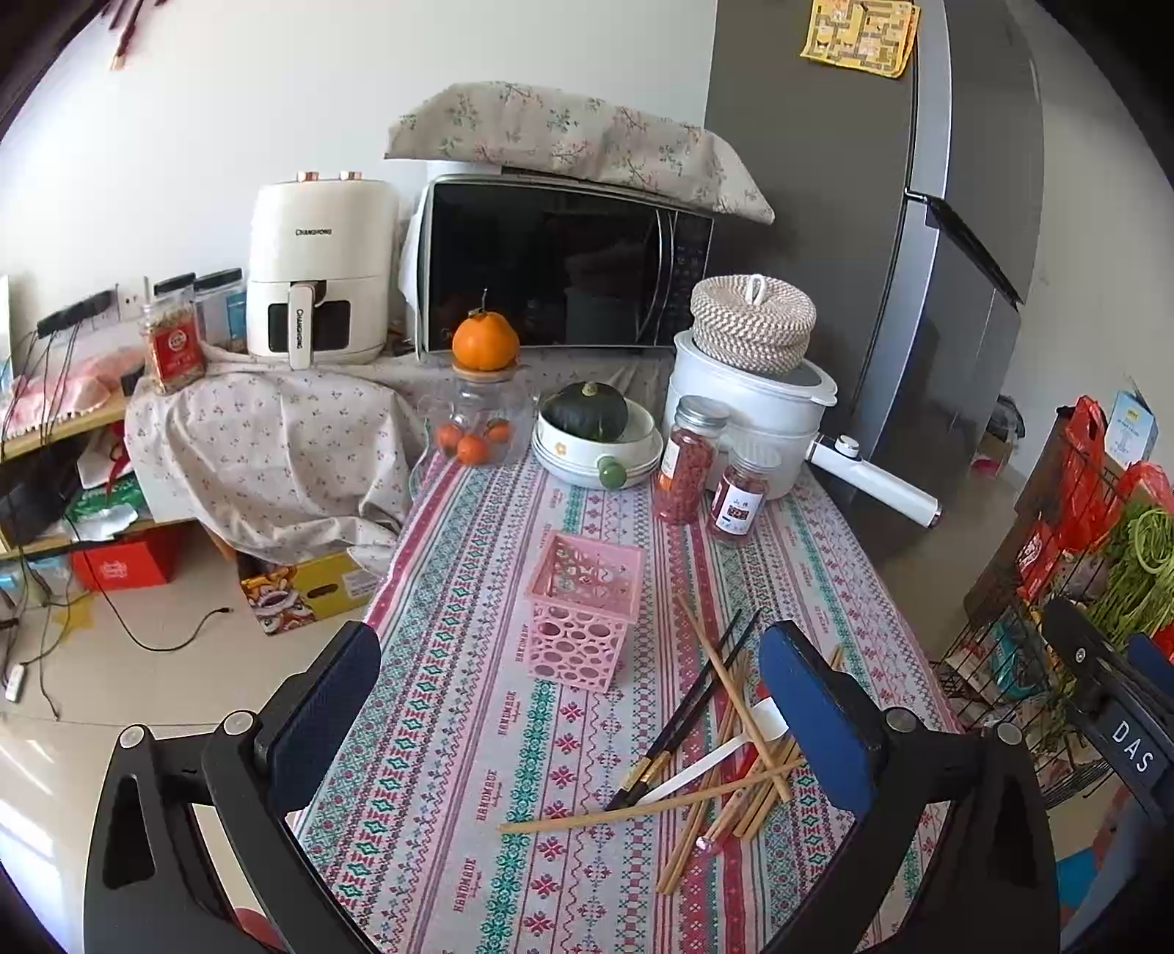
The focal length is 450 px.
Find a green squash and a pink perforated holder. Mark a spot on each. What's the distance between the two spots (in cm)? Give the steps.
Green squash: pixel (593, 412), depth ≈ 55.4 cm
Pink perforated holder: pixel (585, 584), depth ≈ 37.5 cm
Offset in the image plane ≈ 17.9 cm
Depth offset = 55.4 - 37.5 = 17.9 cm
Distance = √(offset in the image plane² + depth offset²) = √(17.9² + 17.9²) = 25.3 cm
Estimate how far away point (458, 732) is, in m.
0.30
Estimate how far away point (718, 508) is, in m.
0.51
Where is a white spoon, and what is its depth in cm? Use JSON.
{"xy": [768, 720], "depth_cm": 32.4}
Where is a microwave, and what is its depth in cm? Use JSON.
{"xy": [580, 263], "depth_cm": 61.1}
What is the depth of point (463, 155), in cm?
41.6
